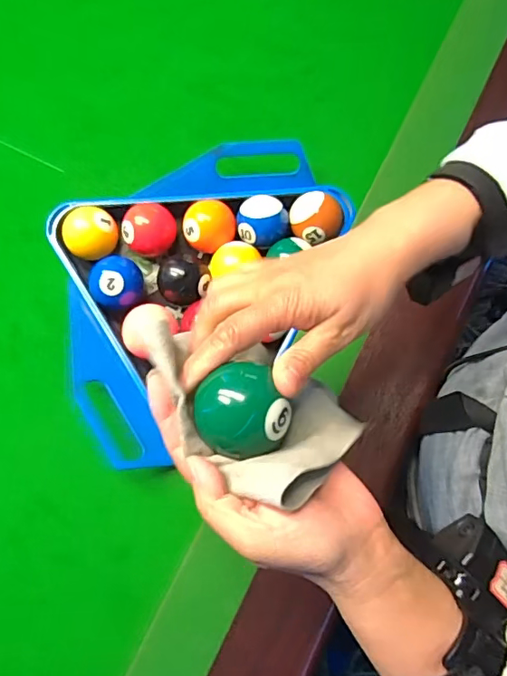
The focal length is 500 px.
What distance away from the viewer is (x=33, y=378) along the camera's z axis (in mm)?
543

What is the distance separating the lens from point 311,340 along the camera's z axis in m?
0.29

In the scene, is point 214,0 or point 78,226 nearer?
point 78,226

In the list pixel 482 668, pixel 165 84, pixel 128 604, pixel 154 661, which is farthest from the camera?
pixel 165 84

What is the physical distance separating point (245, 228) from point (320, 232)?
7.7cm

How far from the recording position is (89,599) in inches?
19.21

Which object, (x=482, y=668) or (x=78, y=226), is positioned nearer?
(x=482, y=668)

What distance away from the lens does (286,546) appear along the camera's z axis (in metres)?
0.24

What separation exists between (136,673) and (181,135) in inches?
22.32

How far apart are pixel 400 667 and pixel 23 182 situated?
595mm

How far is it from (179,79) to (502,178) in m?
0.44

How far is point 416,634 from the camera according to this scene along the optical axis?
0.25 meters

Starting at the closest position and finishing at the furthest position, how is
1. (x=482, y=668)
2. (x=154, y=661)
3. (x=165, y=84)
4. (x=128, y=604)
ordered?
(x=482, y=668), (x=154, y=661), (x=128, y=604), (x=165, y=84)

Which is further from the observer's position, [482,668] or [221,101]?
[221,101]

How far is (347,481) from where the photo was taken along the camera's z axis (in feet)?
0.95

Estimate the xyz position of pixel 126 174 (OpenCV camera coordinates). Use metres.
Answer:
(-0.152, -0.195, 0.602)

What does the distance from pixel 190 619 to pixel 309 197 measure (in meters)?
0.42

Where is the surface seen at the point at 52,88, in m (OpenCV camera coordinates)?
(-0.246, -0.304, 0.616)

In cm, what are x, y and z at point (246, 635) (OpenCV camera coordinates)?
(-0.6, 26.4, 44.8)

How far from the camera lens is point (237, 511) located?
25.3 cm

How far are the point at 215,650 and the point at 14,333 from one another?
37.8 cm

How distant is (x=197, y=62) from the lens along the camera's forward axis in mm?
620

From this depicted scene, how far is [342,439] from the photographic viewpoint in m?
0.30
